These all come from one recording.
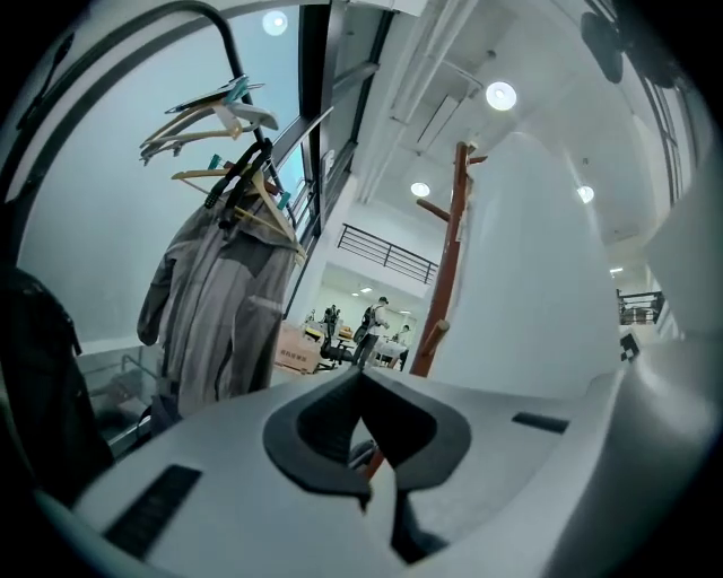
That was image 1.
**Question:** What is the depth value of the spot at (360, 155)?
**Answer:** roughly 3.22 m

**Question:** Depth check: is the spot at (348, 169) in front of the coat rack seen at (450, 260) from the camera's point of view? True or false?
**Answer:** false

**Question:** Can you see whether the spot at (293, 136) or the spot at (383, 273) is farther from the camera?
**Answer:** the spot at (383, 273)

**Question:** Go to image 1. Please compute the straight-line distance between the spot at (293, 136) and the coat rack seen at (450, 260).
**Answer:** roughly 1.40 m

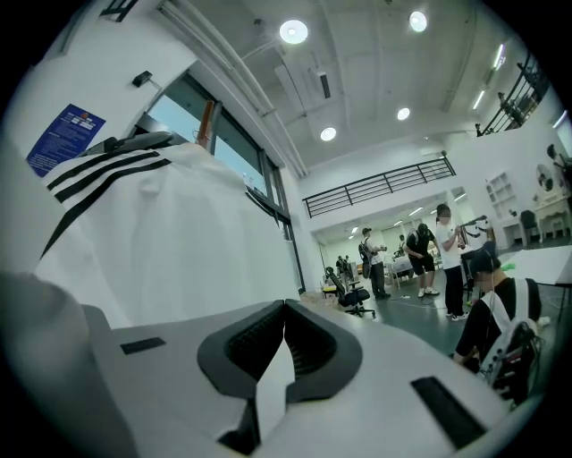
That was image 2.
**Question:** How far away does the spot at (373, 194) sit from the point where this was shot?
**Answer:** roughly 4.08 m

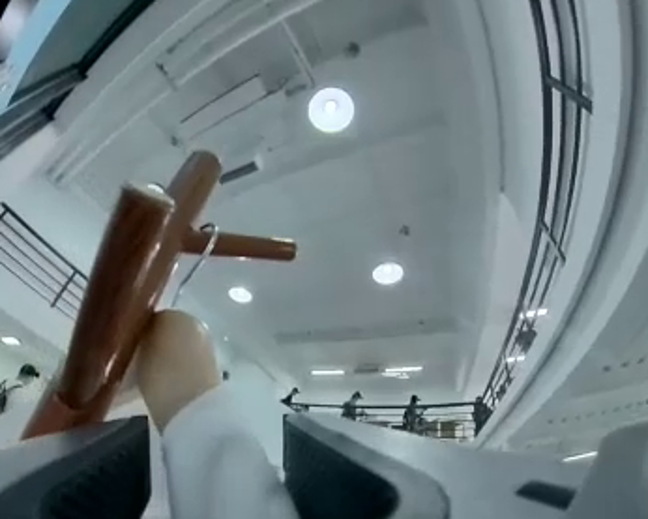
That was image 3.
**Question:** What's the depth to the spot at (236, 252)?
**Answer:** roughly 0.20 m

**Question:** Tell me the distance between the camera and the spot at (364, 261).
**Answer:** roughly 5.96 m

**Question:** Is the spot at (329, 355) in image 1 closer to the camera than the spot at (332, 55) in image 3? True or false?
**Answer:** true

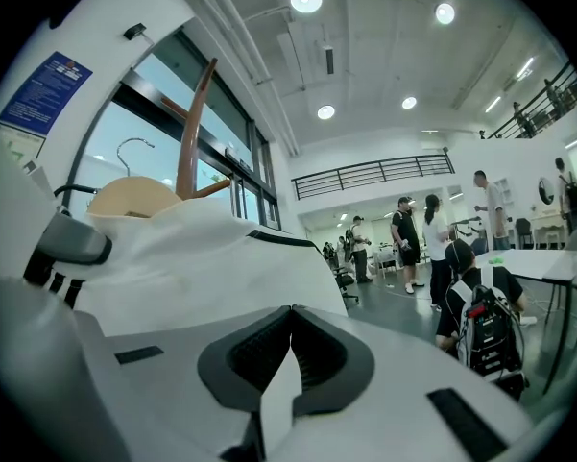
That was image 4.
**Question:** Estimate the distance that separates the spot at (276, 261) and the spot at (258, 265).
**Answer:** roughly 0.02 m

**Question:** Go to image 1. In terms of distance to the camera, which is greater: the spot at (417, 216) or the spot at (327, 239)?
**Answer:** the spot at (417, 216)

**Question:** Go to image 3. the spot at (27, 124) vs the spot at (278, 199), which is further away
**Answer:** the spot at (278, 199)

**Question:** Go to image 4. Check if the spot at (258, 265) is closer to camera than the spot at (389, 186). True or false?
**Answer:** true

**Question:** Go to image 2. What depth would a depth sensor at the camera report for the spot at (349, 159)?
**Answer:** roughly 4.45 m

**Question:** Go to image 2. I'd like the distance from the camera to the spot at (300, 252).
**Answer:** roughly 3.59 m

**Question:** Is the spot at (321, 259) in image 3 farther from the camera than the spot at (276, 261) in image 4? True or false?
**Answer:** true

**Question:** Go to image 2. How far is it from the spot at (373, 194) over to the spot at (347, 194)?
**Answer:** roughly 0.90 m

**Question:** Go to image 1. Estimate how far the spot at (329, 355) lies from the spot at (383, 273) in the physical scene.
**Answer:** roughly 3.10 m

